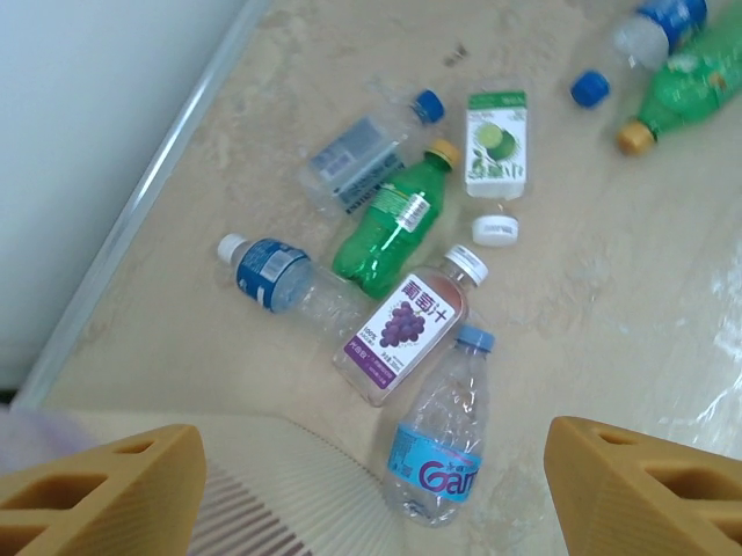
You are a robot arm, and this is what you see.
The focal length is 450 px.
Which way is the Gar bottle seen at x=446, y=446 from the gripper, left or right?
right
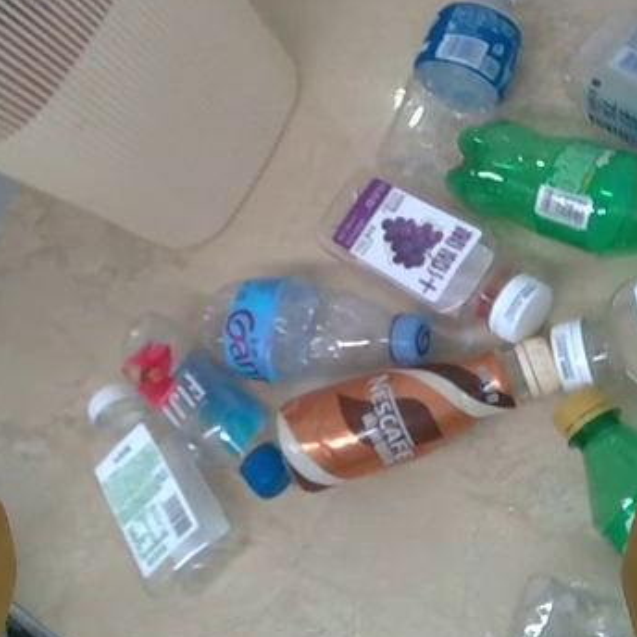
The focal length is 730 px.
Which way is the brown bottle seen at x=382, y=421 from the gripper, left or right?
right
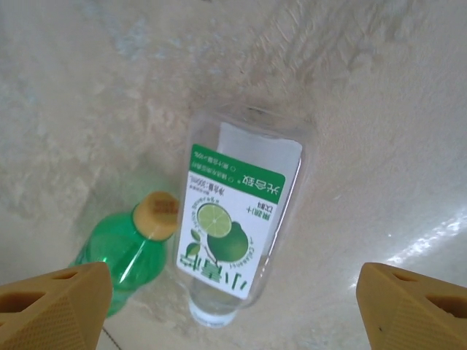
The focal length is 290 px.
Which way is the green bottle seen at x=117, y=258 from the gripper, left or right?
left
